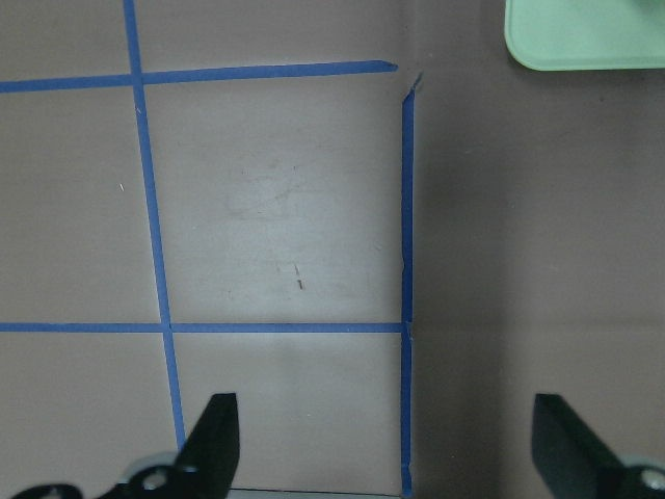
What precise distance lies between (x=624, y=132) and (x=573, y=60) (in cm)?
7.7

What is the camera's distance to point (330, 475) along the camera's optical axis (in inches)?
20.42

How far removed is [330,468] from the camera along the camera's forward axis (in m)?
0.517

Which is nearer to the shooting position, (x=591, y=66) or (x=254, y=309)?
(x=591, y=66)

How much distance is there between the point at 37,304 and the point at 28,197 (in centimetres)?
11.1

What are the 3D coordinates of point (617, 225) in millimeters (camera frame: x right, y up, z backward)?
(248, 22, -434)

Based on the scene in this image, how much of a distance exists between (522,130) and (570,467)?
35.9cm

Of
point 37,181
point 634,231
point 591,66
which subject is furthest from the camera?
point 37,181

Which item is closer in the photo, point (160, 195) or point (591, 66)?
point (591, 66)

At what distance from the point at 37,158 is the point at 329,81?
0.944ft

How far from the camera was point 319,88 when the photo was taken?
426mm

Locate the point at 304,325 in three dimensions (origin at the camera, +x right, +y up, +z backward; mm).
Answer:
(-36, -76, -480)

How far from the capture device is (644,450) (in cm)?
48.4

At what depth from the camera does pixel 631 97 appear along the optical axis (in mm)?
408

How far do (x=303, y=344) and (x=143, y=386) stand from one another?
0.180m

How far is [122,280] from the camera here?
1.589 ft

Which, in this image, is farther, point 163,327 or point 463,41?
point 163,327

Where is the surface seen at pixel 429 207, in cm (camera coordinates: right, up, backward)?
(8.1, 3.8, -44.3)

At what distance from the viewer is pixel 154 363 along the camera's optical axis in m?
0.505

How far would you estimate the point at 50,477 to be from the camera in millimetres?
551

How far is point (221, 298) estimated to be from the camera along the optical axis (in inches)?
18.92

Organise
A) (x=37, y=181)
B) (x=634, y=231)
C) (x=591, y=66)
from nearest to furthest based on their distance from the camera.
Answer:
(x=591, y=66) → (x=634, y=231) → (x=37, y=181)

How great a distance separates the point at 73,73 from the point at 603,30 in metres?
0.460
